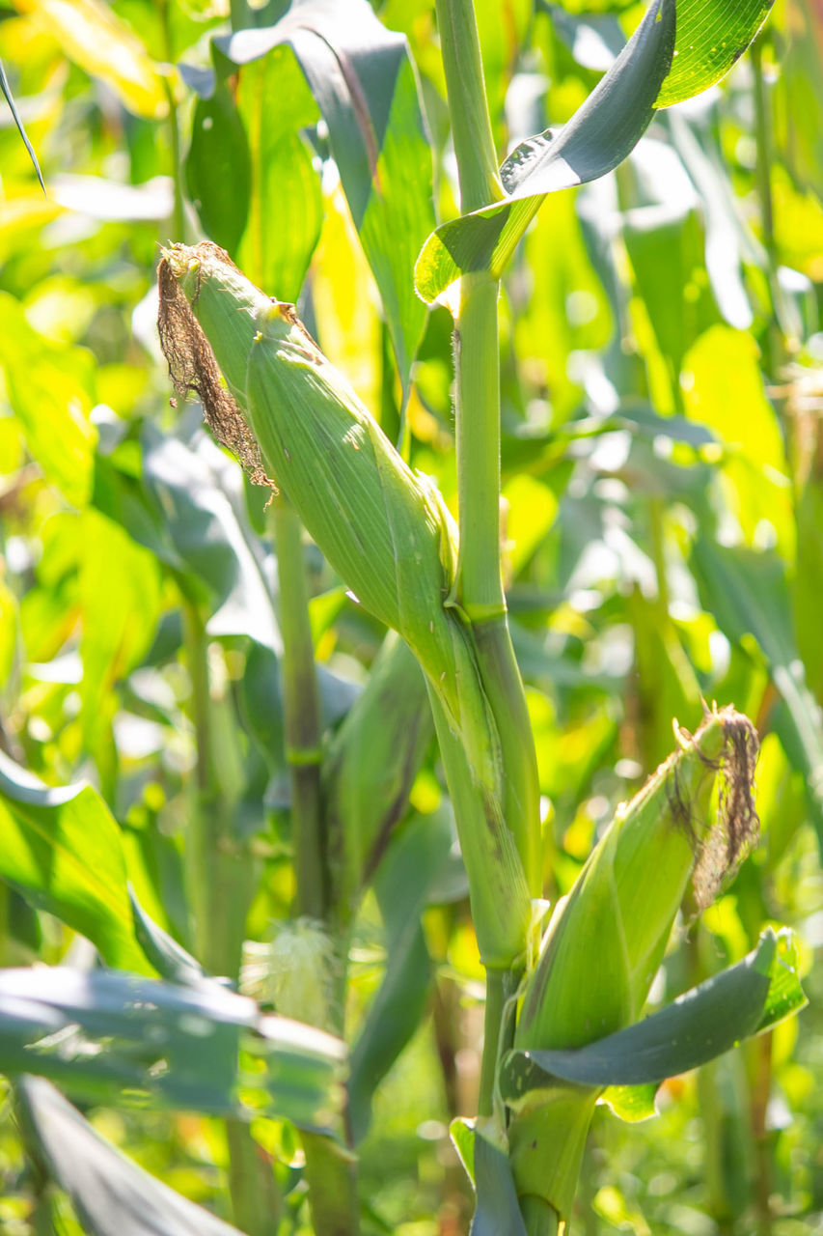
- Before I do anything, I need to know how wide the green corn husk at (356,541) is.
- The true width of the green corn husk at (356,541) is 0.052 meters.
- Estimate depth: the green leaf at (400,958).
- Relative to the camera, the green leaf at (400,958) sits at a depth of 0.924 meters.
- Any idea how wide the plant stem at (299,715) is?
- The plant stem at (299,715) has a width of 0.018 meters.
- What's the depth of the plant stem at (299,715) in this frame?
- The distance between the lens and the plant stem at (299,715) is 0.823 meters.
